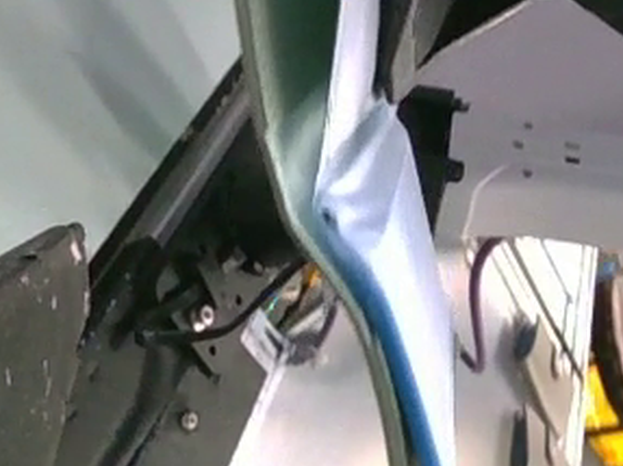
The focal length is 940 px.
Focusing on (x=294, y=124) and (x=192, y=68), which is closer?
(x=294, y=124)

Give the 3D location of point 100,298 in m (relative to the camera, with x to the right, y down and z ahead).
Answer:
(-0.105, 0.031, 0.481)

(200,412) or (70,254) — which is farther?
(200,412)

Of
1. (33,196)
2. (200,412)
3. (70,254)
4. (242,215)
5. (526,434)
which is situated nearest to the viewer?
(70,254)

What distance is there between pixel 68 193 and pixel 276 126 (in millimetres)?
339

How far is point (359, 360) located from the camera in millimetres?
668

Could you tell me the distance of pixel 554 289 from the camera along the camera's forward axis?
1.045 m

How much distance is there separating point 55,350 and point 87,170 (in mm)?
367

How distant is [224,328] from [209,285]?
1.02 inches

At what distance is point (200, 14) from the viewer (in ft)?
1.981

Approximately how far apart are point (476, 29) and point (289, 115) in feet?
0.372

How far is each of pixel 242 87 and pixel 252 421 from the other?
0.704ft

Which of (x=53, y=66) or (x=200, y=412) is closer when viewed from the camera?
(x=53, y=66)

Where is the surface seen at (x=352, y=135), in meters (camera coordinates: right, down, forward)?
(0.008, -0.019, 0.180)

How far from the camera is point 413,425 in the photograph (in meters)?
0.175

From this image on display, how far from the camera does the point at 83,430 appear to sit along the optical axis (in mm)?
452

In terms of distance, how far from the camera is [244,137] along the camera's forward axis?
23.39 inches

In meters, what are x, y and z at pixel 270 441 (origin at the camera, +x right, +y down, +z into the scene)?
(-0.023, 0.120, 0.565)

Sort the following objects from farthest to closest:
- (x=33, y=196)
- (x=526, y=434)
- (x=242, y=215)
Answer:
1. (x=526, y=434)
2. (x=242, y=215)
3. (x=33, y=196)

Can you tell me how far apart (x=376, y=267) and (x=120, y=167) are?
0.365 m

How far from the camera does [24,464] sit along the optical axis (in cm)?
12.6

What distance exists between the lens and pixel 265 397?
571mm

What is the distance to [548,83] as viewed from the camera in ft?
2.673
